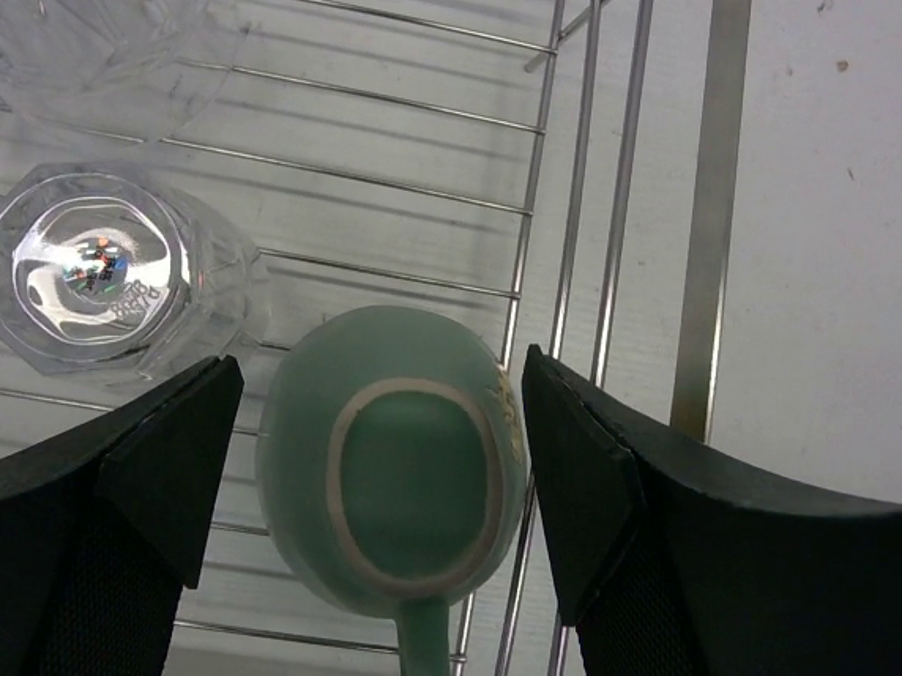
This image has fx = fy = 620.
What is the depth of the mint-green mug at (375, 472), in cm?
15.3
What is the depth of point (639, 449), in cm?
8.8
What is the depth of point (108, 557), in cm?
8.8
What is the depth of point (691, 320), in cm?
13.0
